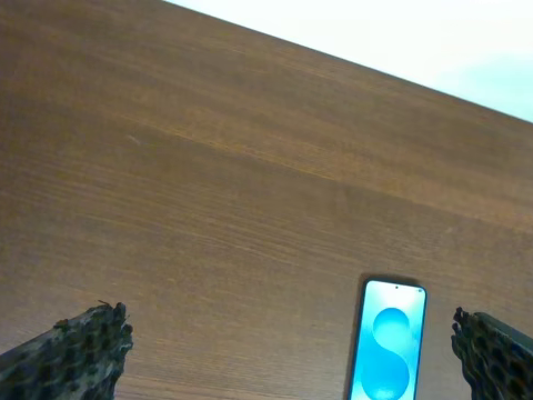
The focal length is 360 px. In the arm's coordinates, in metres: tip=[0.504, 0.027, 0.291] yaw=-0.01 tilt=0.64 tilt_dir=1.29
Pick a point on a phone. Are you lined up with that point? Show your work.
Phone: at (393, 301)
Going straight down, the gripper lands at: (244, 273)
Gap right in the image: about 0.169 m
Gap up in the image: about -0.031 m
Image right, in the arm's axes = (cos(yaw), sin(yaw)) = (cos(-0.01), sin(-0.01)) = (1.000, -0.010)
Image up, in the arm's axes = (-sin(yaw), cos(yaw)) = (0.010, 1.000)
Move = gap right * image right + gap up * image up = 0.169 * (1.000, -0.010) + (-0.031) * (0.010, 1.000) = (0.169, -0.033) m
New position = tip + move = (0.504, 0.027) + (0.169, -0.033) = (0.673, -0.006) m
Distance to move = sqrt(0.169^2 + (-0.033)^2) = 0.172 m
Lined up (within 0.02 m)? 0.172 >= 0.02, so no
